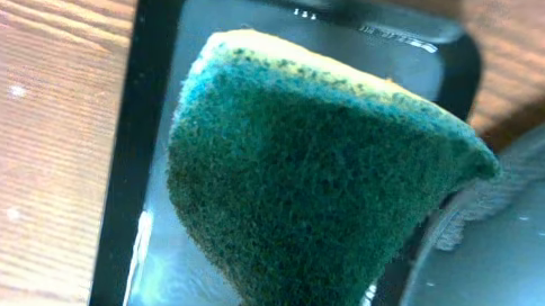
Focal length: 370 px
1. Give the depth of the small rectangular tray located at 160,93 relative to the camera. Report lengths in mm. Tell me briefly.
The small rectangular tray located at 160,93 sits about 240 millimetres away.
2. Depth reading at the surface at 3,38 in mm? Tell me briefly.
Roughly 257 millimetres from the viewpoint.
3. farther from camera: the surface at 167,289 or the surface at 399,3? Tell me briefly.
The surface at 167,289 lies farther out.
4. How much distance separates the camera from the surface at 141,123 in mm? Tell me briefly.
It's 229 millimetres away.
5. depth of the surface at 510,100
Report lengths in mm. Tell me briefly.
It's about 222 millimetres away.
